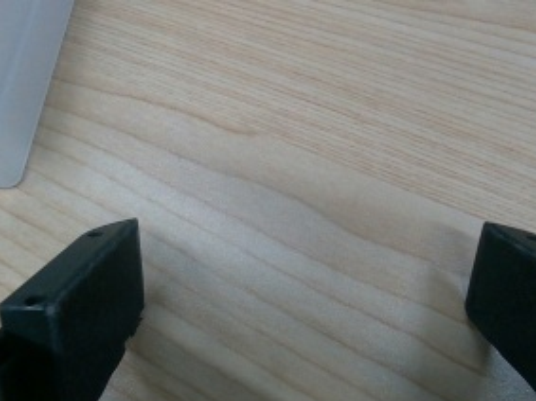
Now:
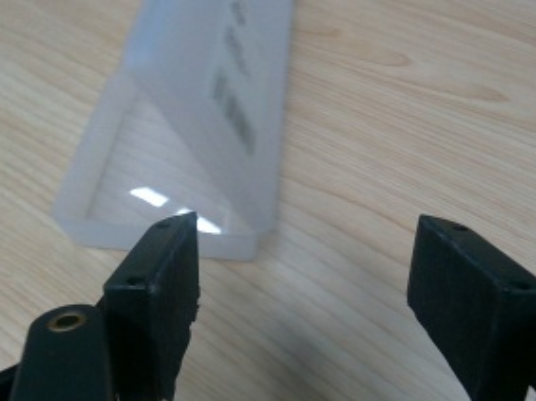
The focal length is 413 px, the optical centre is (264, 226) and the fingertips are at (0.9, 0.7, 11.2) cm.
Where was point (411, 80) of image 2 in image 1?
out of view
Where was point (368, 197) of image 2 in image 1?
[181, 98]
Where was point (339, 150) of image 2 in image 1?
[151, 47]
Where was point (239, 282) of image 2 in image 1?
out of view
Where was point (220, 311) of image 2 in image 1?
out of view
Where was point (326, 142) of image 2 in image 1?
[134, 40]
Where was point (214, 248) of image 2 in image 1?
out of view
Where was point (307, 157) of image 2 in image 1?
[105, 58]
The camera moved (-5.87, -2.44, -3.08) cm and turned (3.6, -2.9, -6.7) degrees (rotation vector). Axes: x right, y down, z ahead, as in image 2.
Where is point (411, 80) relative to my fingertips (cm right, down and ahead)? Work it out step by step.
Match in image 1: out of view, so can't triangulate
Depth by eye ≈ 20.5 cm
Right of the camera = (x - centre x) × depth / focal length = (411 - 264) × 20.5 / 413 = 7.3 cm
Down from the camera = (y - centre y) × depth / focal length = (80 - 226) × 20.5 / 413 = -7.2 cm
From the fingertips = (right, down, depth) - fingertips = (7.3, -7.2, 20.5) - (0.9, 0.7, 11.2) = (6.4, -7.9, 9.3) cm
Between the fingers? no
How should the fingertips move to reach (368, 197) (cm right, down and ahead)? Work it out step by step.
Match in image 1: (181, 98)
Lens distortion: small
With the camera's turn undone = (181, 98) rotated by (-3.6, 2.9, 6.7) degrees = (217, 119)
Parallax in x = 217 - 368 = -151 px
Pixels from centre = 217 - 264 = -47 px
Depth = (focal length × move right - pixels from centre × move ahead) / parallax = (413 × (-5.87) - (-47) × (-3.08)) / (-151) = (-2424.31 - 144.76) / (-151) = -2569.07 / (-151) = 17.0 cm
Right of the camera = (x - centre x) × depth / focal length = (368 - 264) × 17.0 / 413 = 4.3 cm
Down from the camera = (y - centre y) × depth / focal length = (197 - 226) × 17.0 / 413 = -1.2 cm
From the fingertips = (right, down, depth) - fingertips = (4.3, -1.2, 17.0) - (0.9, 0.7, 11.2) = (3.4, -1.9, 5.8) cm
Between the fingers? no
